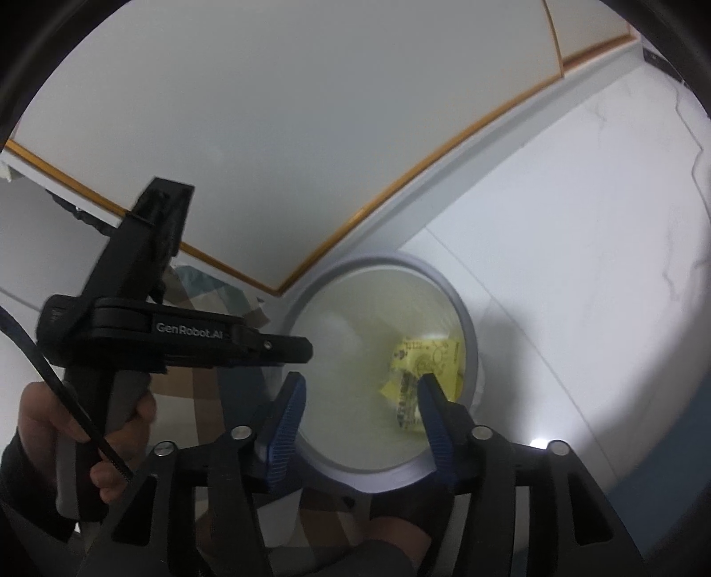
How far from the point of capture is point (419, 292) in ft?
0.792

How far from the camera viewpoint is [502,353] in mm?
371

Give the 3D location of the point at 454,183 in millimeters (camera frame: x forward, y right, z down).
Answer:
(459, 172, -235)

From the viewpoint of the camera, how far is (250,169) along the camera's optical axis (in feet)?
0.975

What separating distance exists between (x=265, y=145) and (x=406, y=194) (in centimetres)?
24.5

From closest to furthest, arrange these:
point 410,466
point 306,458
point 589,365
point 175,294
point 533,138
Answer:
point 410,466
point 306,458
point 589,365
point 175,294
point 533,138

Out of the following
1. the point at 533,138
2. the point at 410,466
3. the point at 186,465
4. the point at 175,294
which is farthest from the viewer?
the point at 533,138

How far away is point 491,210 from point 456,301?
1.145 feet

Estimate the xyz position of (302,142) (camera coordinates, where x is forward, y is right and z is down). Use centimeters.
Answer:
(30.1, -7.8, -21.5)

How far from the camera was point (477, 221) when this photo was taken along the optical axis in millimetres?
458

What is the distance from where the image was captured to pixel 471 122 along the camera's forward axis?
0.367 meters

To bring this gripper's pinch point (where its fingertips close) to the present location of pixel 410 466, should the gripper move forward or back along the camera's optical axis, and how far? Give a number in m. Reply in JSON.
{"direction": "forward", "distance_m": 0.038}

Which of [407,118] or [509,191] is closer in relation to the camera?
[407,118]

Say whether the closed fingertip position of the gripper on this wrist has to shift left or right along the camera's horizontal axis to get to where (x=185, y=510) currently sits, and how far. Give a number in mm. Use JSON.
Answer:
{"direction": "left", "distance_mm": 53}

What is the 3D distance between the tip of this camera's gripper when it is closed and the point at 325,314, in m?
0.169

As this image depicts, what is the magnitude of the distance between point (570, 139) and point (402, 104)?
409mm

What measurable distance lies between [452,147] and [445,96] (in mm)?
98

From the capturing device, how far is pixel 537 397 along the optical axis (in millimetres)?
320

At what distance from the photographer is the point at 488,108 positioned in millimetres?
350

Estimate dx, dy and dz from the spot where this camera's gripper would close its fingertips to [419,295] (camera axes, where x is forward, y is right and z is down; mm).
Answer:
(113, 50, -47)

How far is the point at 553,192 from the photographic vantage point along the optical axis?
38.5cm

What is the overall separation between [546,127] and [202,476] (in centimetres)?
74.9

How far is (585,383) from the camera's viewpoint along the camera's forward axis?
28.4cm

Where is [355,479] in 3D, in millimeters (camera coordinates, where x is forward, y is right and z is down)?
(185, -6, 134)

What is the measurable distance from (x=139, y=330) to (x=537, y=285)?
467mm

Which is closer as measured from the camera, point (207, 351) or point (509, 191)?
point (207, 351)

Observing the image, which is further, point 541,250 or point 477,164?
point 477,164
